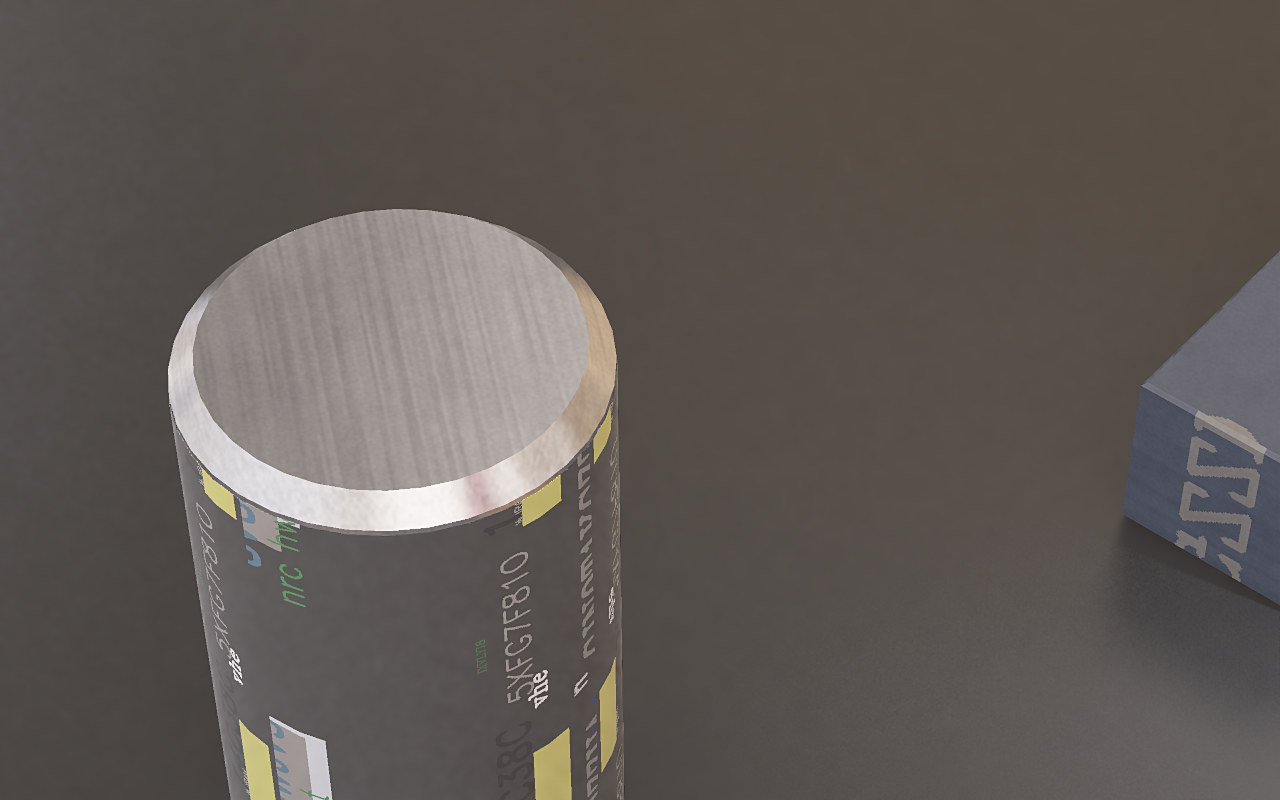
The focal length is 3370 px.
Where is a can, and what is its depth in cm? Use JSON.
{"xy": [406, 514], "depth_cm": 47.3}
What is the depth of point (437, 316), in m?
0.496
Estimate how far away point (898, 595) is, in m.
0.619
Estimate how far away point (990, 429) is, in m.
0.647
